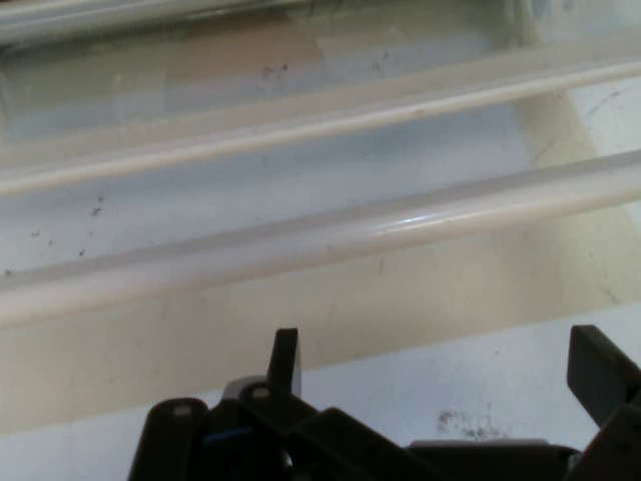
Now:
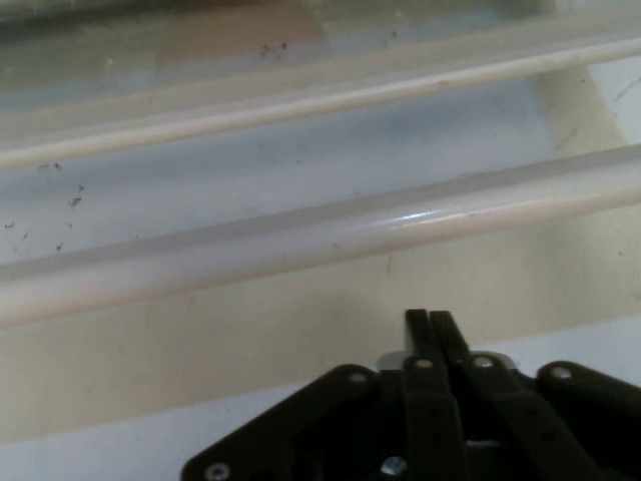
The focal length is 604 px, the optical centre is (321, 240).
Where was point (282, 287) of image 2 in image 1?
[284, 287]
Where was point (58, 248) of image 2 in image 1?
[81, 253]
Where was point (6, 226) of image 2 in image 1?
[32, 235]
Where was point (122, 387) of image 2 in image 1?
[140, 378]
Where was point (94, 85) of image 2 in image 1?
[110, 104]
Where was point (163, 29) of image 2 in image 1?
[173, 52]
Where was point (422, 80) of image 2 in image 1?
[400, 106]
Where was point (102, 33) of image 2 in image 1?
[117, 56]
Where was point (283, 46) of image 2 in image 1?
[284, 67]
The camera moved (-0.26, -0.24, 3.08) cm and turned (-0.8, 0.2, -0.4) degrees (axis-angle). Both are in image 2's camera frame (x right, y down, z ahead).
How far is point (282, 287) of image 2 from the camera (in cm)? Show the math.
Match in image 1: (284, 287)
Lens distortion: small
Corrected for the turn = (284, 287) rotated by (0.8, -0.2, 0.4) degrees = (282, 278)
Disparity in y = 278 - 287 = -9 px, too small to triangulate
Depth ≈ 29.8 cm
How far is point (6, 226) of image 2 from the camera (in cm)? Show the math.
Match in image 1: (32, 235)
Lens distortion: small
Corrected for the turn = (32, 235) rotated by (0.8, -0.2, 0.4) degrees = (29, 225)
Disparity in x = 29 - 6 = 23 px
Pixels from centre = 29 - 321 = -292 px
Depth = (focal length * move right - pixels from centre * move ahead) / disparity = (604 * (-0.26) - (-292) * 3.08) / 23 = (-157.04 - (-899.36)) / 23 = 742.32 / 23 = 32.3 cm
